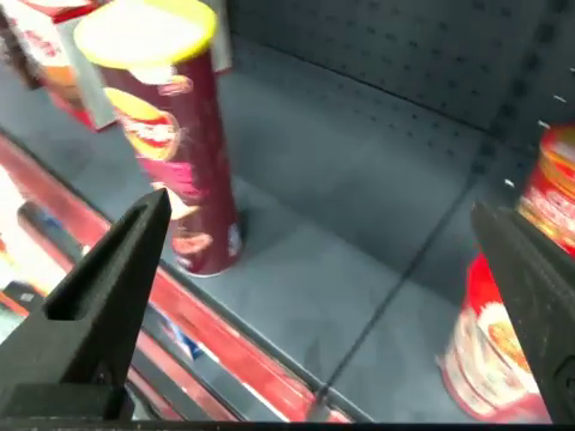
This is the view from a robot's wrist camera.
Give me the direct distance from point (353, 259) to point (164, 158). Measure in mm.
Straight-line distance, point (353, 259) to point (164, 158): 200 mm.

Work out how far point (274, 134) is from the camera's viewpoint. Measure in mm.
From the viewpoint of this photo, point (274, 134) is 475 mm away.

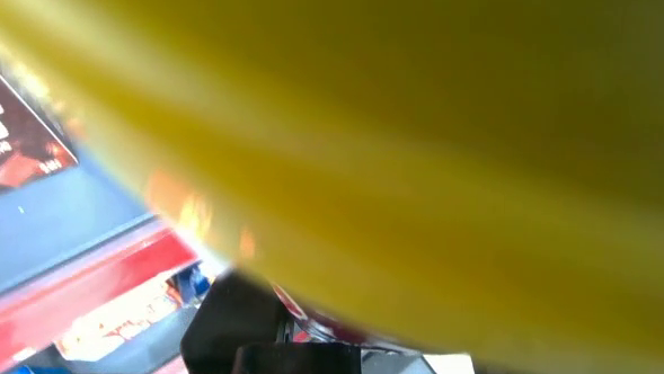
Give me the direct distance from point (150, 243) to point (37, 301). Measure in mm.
Straight-line distance, point (150, 243) to point (37, 301): 69 mm.

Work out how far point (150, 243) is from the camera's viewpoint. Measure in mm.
From the viewpoint of this photo, point (150, 243) is 254 mm away.

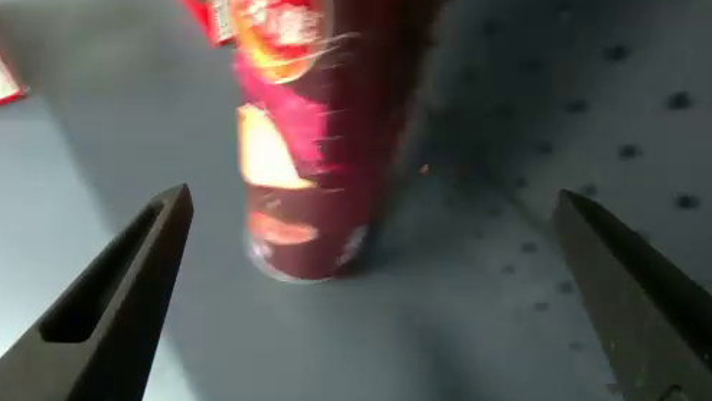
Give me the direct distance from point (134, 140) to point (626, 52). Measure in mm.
Straight-line distance, point (134, 140) to point (626, 52): 260 mm.

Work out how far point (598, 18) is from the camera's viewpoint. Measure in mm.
From the viewpoint of this photo, point (598, 18) is 177 mm away.

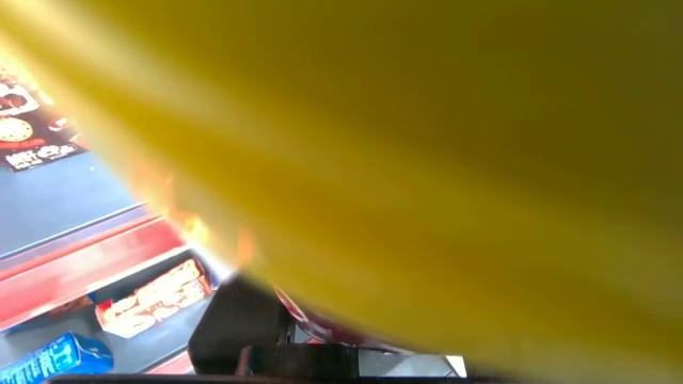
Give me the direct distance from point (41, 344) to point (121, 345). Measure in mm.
Straight-line distance, point (41, 344) to point (121, 345): 90 mm.

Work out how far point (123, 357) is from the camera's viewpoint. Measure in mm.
From the viewpoint of this photo, point (123, 357) is 485 mm away.

